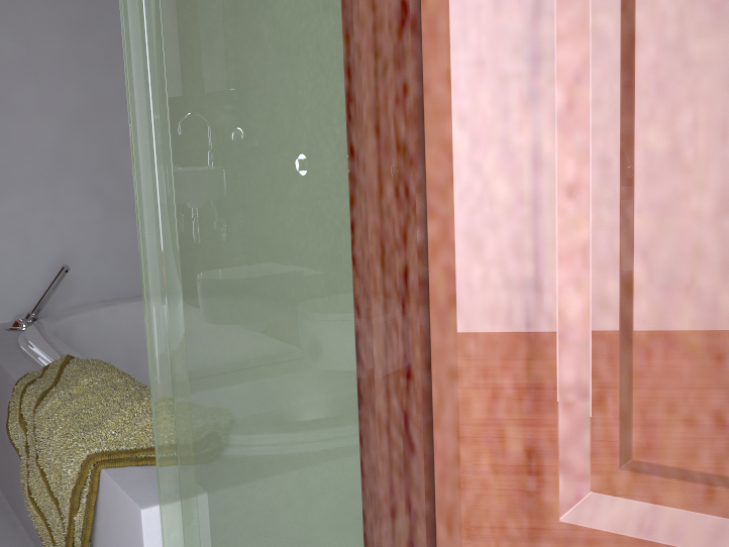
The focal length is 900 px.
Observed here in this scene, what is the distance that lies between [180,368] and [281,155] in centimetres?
51

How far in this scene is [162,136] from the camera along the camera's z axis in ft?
4.44

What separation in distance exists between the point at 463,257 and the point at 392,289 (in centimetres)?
10

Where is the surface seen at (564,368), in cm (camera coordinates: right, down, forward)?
(12, 6, 53)

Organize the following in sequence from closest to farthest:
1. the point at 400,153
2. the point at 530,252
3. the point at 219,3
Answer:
the point at 530,252 → the point at 400,153 → the point at 219,3

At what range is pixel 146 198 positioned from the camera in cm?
140

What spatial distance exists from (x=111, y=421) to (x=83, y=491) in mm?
145

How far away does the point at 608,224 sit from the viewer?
514 millimetres

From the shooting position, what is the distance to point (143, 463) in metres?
1.66

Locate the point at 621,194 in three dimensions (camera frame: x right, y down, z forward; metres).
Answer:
(0.14, -0.04, 0.51)

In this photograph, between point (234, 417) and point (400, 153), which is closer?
point (400, 153)

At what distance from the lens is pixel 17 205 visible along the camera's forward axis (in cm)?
299

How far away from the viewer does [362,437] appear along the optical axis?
77cm

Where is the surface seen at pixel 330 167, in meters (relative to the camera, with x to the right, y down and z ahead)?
(-0.04, -0.11, 0.95)

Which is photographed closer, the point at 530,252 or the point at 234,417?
the point at 530,252

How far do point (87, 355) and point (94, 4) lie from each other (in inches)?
47.6

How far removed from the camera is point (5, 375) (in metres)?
2.41

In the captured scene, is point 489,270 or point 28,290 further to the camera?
point 28,290

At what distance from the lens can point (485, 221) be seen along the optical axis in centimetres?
54

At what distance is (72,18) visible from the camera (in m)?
3.02

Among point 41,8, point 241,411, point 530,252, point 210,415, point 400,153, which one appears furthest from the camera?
point 41,8

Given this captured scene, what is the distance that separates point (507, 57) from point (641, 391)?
21 cm

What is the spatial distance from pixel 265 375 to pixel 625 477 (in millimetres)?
676
